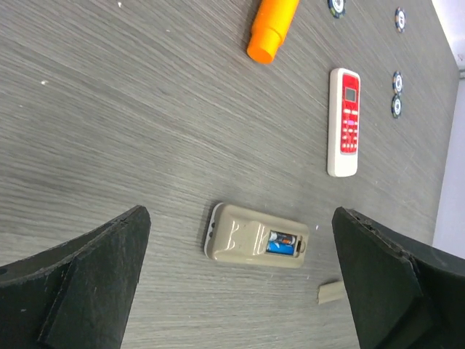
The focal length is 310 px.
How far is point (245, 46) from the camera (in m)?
0.287
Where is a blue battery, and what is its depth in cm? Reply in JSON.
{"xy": [276, 247], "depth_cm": 30.3}
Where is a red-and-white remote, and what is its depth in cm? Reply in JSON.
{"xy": [345, 83], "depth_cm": 38.3}
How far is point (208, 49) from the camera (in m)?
0.258
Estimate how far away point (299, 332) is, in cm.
38.1
